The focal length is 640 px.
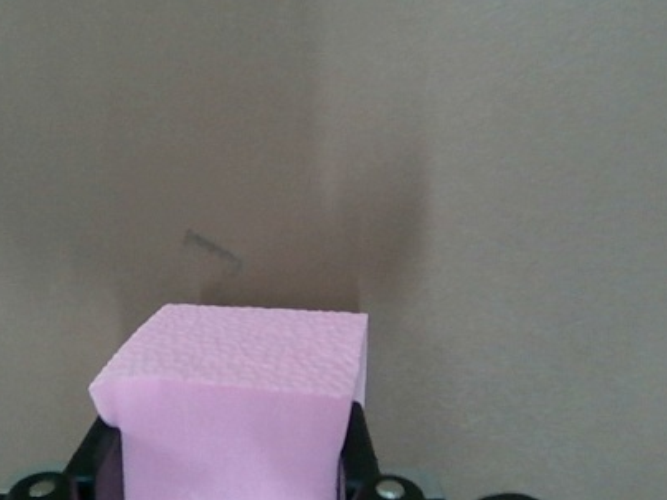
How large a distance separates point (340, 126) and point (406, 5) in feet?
0.13

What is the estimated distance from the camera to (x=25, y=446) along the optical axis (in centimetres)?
20.7

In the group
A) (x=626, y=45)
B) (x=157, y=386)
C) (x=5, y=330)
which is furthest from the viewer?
(x=5, y=330)

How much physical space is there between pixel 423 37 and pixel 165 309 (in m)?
0.11

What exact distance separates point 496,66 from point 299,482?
0.12m

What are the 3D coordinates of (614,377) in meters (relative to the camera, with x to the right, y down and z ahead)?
(0.082, 0.037, 0.197)

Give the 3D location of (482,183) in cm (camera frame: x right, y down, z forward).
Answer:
(4.3, -1.9, 18.9)

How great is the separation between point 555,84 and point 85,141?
0.458 ft

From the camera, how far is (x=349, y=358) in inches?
5.86

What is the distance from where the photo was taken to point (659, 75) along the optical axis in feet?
0.60

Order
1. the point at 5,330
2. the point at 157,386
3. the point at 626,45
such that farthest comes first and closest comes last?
1. the point at 5,330
2. the point at 626,45
3. the point at 157,386

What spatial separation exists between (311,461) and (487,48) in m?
0.12

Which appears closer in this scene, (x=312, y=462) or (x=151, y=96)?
(x=312, y=462)

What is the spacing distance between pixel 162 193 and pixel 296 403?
9.0 cm

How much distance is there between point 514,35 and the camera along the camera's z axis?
0.18 meters

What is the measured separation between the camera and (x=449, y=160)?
7.40 inches

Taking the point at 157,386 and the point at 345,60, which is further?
the point at 345,60

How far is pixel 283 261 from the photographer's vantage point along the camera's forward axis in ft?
0.64

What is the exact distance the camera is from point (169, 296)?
0.648ft

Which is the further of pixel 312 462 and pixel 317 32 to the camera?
pixel 317 32

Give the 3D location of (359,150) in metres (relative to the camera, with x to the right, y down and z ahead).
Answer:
(0.007, -0.029, 0.188)

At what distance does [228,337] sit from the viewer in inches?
6.19

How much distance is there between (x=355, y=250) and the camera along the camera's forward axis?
19.3 cm
